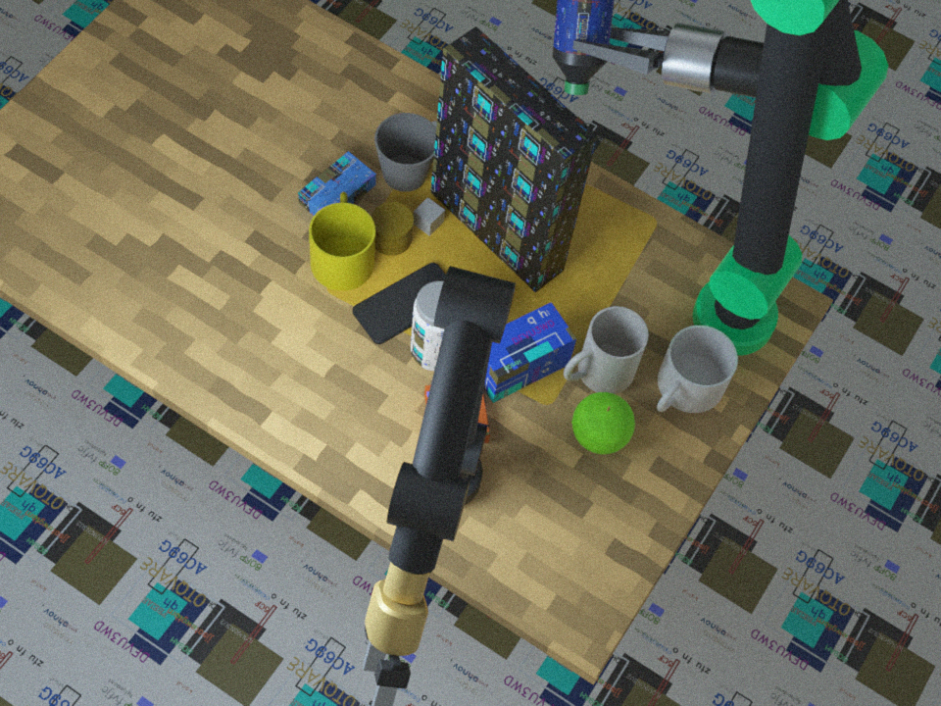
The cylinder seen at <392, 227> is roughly 0.05 meters across.
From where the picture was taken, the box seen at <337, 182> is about 2.11 meters away.
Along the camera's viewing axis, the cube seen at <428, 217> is 2.09 meters out.
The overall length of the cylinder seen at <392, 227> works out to 0.07 meters.
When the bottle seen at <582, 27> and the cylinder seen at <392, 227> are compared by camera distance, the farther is the cylinder.
